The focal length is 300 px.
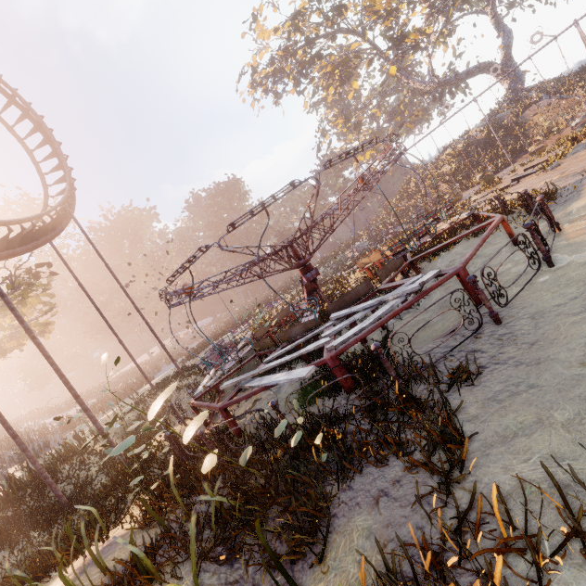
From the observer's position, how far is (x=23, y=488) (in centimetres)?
1047

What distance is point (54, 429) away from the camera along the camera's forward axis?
86.3 ft

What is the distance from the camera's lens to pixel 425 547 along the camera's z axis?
2239 millimetres

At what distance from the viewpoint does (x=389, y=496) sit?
3.25 meters

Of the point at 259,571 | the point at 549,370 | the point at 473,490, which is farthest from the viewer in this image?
the point at 259,571

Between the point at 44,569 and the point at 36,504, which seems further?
the point at 36,504

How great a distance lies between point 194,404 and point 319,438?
6165 millimetres

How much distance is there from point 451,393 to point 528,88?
42.0 m

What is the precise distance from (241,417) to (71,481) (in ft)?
25.5

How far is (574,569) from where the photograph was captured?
1945 millimetres

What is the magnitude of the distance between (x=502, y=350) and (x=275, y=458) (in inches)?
150

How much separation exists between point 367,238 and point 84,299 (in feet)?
167

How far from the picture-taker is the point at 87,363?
201 feet

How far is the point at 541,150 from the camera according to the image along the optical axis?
21865 millimetres

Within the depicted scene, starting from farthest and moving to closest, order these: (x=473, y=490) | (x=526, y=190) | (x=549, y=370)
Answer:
(x=526, y=190)
(x=549, y=370)
(x=473, y=490)

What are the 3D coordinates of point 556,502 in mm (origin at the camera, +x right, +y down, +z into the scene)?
(2048, 1625, 2306)

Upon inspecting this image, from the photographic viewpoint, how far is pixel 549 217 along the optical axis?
6.83m

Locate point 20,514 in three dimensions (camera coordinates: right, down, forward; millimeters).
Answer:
(-8616, 7003, 9336)

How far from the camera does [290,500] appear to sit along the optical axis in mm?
4193

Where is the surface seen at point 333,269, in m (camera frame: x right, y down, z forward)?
(4.51, -2.63, 33.24)

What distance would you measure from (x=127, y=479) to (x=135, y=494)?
1.14 metres

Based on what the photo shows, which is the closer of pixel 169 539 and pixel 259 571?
pixel 259 571
